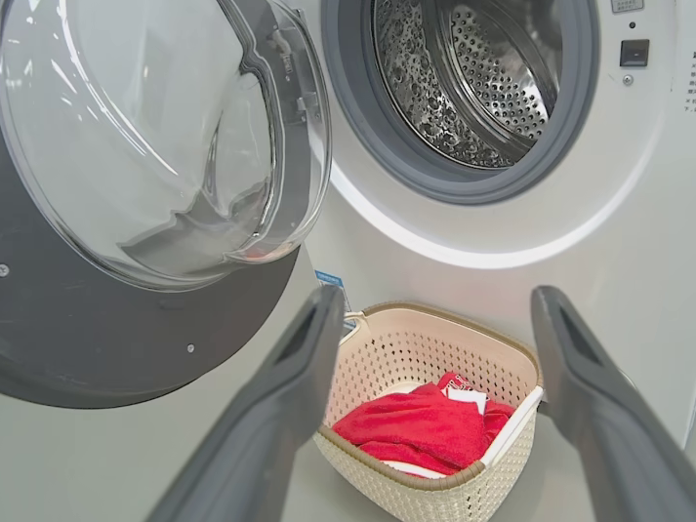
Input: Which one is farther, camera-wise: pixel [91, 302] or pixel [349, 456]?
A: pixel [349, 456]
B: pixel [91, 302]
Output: A
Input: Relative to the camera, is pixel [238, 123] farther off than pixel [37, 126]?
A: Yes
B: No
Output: A
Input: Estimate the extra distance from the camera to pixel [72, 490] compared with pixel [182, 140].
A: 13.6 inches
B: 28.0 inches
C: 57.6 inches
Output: A
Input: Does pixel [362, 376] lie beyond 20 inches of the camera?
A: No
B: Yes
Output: B
